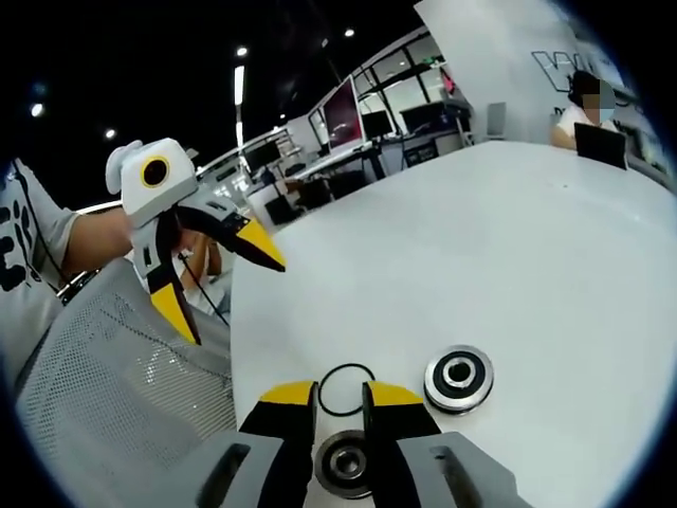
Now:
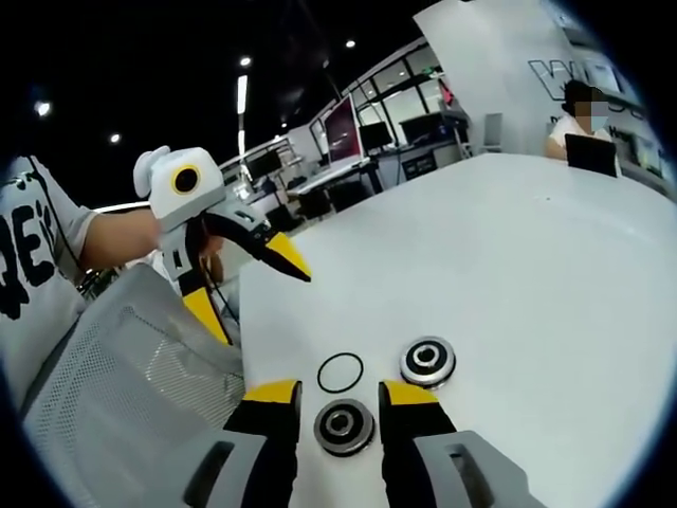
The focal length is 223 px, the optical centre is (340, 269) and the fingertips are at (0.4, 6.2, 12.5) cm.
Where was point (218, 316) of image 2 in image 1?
[185, 314]
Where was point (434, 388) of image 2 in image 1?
[464, 414]
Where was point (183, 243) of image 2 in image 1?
[154, 239]
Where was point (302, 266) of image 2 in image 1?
[276, 255]
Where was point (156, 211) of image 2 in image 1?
[126, 206]
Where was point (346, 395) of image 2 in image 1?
[354, 422]
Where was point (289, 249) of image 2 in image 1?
[263, 237]
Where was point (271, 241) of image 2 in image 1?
[242, 230]
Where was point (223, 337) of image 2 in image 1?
[190, 335]
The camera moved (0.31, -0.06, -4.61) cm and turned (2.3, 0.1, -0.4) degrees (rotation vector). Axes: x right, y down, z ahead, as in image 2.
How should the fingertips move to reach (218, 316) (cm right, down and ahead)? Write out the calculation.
Match in image 1: (185, 314)
Lens distortion: too large to triangulate
Depth ≈ 14.2 cm
Right of the camera ≈ -8.8 cm
Down from the camera ≈ 3.4 cm
Offset = (right, down, depth) − fingertips = (-8.8, 3.4, 14.2) − (0.4, 6.2, 12.5) = (-9.2, -2.8, 1.7) cm
Between the fingers? no
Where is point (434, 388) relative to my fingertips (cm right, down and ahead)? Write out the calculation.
Match in image 1: (464, 414)
Lens distortion: too large to triangulate
Depth ≈ 13.8 cm
Right of the camera ≈ 6.9 cm
Down from the camera ≈ 8.8 cm
Offset = (right, down, depth) − fingertips = (6.9, 8.8, 13.8) − (0.4, 6.2, 12.5) = (6.5, 2.6, 1.3) cm
Between the fingers? no
